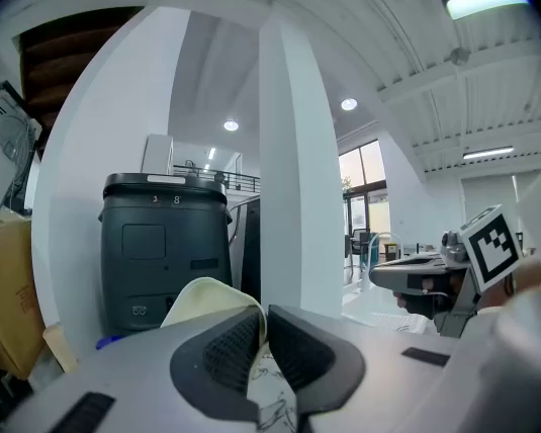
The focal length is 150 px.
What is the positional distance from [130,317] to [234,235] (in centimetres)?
74.7

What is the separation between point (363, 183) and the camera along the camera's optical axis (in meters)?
5.210

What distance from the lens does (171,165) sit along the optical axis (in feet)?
5.485

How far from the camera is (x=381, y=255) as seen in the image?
4.251m

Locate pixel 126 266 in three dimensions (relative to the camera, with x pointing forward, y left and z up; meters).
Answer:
(0.390, 0.503, -0.168)

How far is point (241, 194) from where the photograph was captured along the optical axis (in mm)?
6153

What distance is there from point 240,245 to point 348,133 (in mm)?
5903

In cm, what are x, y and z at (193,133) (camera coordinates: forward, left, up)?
(461.9, 260.5, 294.6)

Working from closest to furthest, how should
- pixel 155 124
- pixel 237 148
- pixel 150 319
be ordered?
pixel 150 319 < pixel 155 124 < pixel 237 148

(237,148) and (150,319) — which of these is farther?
(237,148)

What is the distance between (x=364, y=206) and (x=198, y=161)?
21.348 ft

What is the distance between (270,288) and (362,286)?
666 mm

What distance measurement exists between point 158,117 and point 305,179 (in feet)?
7.737

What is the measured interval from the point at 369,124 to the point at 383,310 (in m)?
6.090

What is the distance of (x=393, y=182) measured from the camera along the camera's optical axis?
4.088 meters

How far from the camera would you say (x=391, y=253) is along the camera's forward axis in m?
3.328

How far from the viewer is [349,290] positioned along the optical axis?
0.780 m

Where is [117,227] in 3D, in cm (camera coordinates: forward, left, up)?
(39.4, 53.7, -2.7)

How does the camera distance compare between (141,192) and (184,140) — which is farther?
(184,140)

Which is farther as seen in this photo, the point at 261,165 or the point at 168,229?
the point at 261,165

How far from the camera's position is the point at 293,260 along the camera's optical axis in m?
0.418

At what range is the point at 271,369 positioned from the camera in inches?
10.09

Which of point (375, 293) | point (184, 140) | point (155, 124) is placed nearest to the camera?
point (375, 293)
